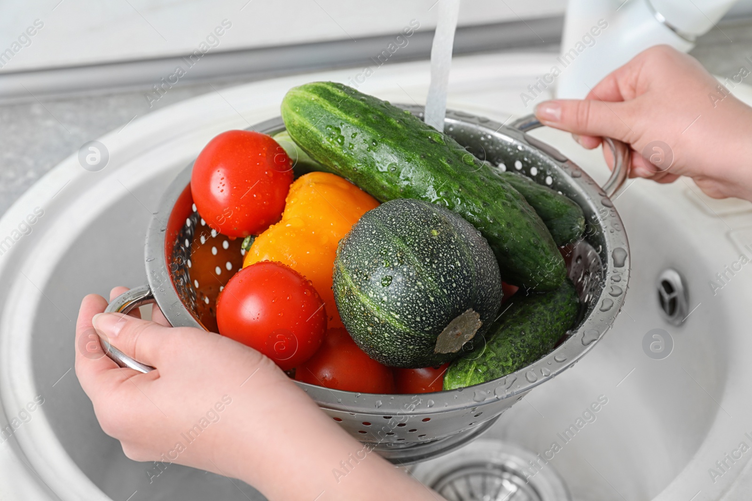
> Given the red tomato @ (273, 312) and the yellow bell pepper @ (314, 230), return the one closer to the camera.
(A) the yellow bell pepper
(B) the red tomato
B
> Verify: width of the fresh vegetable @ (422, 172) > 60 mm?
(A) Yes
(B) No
B
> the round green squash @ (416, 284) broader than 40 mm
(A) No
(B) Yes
B
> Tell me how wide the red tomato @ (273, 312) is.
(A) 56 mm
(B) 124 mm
A
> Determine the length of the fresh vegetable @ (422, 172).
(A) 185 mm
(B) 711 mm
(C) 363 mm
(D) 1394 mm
A
